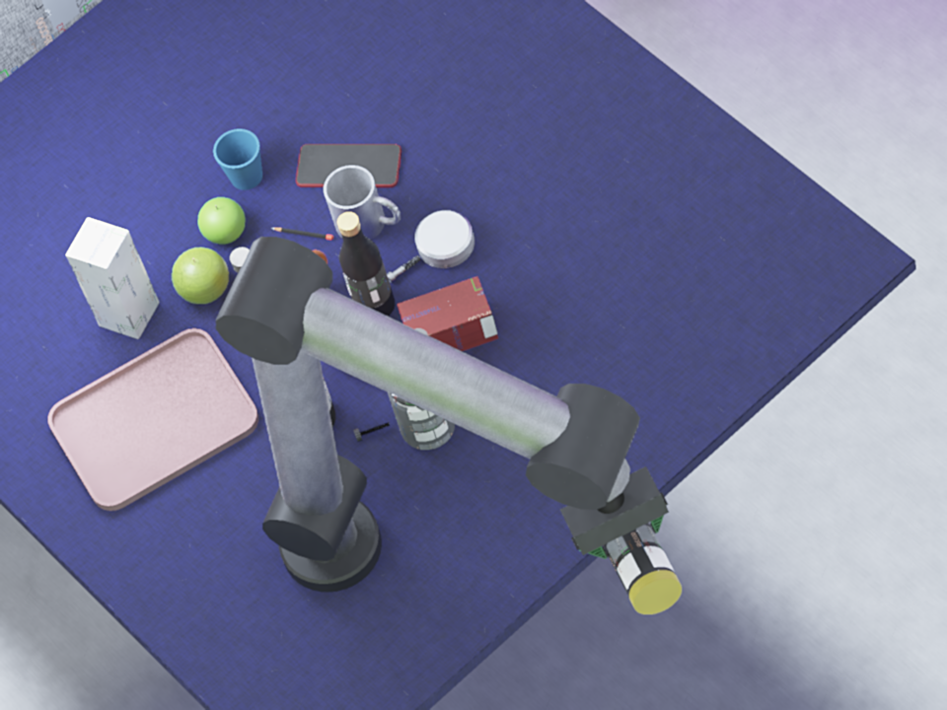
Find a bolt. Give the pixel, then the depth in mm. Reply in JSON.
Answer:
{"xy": [402, 269], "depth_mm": 5026}

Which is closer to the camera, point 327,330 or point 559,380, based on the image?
point 327,330

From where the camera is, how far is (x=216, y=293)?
5.02 m

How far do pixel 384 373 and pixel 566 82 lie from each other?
43.81 inches

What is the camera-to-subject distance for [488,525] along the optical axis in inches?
189.00

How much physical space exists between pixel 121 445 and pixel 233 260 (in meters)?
0.33

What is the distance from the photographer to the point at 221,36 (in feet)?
17.42

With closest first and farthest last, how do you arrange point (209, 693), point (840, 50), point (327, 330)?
1. point (327, 330)
2. point (209, 693)
3. point (840, 50)

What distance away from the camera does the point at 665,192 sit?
5.04 metres

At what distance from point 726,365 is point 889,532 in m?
0.95

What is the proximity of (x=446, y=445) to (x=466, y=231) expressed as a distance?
344 millimetres

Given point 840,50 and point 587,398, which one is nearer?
point 587,398

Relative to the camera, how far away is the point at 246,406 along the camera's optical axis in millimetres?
4955

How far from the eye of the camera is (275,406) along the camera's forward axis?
4364mm

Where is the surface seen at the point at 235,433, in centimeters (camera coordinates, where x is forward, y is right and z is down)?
(493.5, -34.7, 11.4)

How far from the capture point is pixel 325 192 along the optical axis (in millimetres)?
5013

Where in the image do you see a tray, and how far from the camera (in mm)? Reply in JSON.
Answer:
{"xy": [153, 419], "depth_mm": 4967}

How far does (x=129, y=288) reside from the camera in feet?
16.29

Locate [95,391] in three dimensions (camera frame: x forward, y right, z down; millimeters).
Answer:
(5006, -559, 55)
